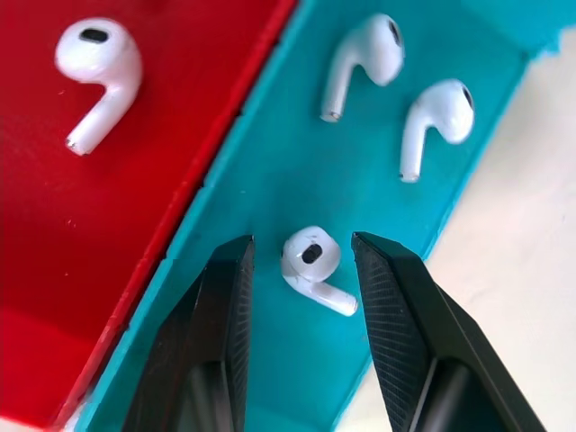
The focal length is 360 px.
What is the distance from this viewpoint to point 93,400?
0.080 m

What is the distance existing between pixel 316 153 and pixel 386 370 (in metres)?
0.071

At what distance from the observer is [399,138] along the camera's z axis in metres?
0.126

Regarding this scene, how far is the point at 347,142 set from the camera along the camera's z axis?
0.401 feet

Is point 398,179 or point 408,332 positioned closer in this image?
point 408,332

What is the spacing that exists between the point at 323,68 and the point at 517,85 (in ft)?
0.249

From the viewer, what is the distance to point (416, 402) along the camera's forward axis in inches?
2.44

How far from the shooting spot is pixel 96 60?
0.090 m

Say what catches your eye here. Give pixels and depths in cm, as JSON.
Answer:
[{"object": "blue tray", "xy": [468, 170], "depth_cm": 13.2}]

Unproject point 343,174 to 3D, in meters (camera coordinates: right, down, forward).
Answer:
(0.021, -0.014, 0.123)

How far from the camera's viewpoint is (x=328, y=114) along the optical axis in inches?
4.50

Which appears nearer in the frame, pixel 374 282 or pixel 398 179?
pixel 374 282

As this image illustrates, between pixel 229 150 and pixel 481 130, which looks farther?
pixel 481 130

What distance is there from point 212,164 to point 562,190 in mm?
143

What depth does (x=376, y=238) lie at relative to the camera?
94 mm

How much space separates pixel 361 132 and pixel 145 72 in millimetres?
73

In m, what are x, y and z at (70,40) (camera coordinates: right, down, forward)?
(-0.053, -0.044, 0.088)

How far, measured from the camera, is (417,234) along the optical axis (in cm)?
13.1
